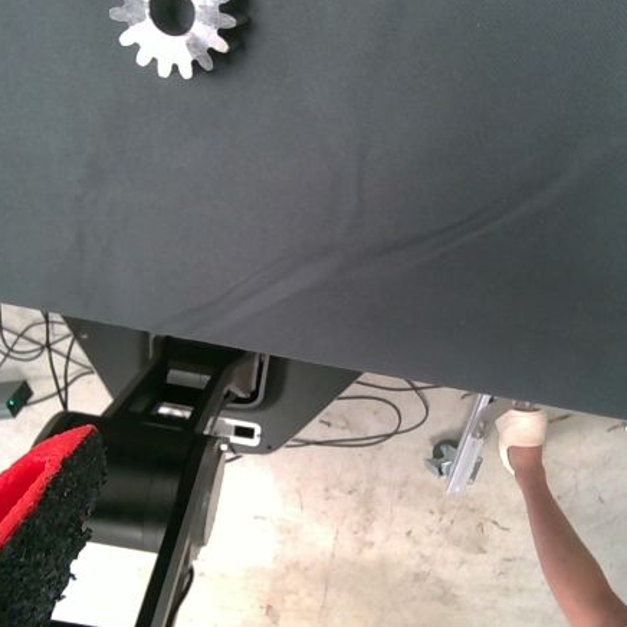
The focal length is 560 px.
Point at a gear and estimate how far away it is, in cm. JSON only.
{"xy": [174, 17], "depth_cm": 18.3}
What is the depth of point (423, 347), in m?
0.268
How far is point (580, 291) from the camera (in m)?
0.248
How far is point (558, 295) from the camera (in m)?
0.250
